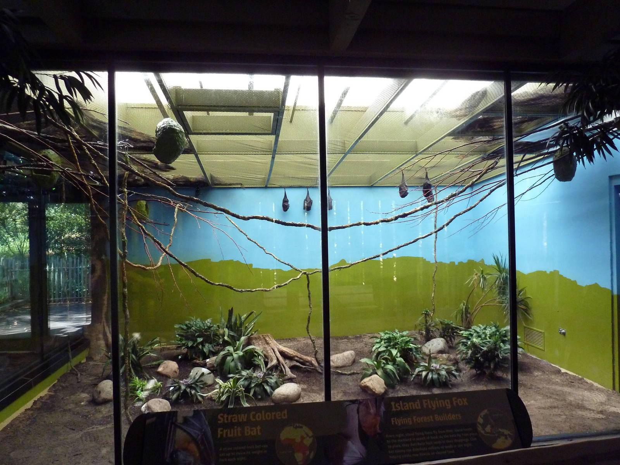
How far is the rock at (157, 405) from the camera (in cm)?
344.2
